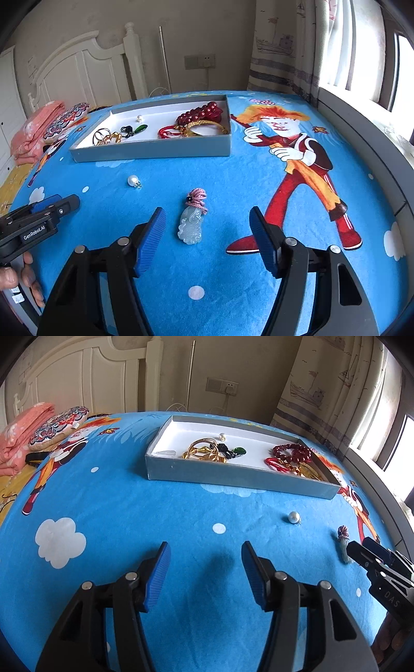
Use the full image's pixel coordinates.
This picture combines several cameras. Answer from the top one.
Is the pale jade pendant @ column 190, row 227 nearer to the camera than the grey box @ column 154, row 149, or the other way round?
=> The pale jade pendant
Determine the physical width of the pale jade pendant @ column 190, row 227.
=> About 2.0 cm
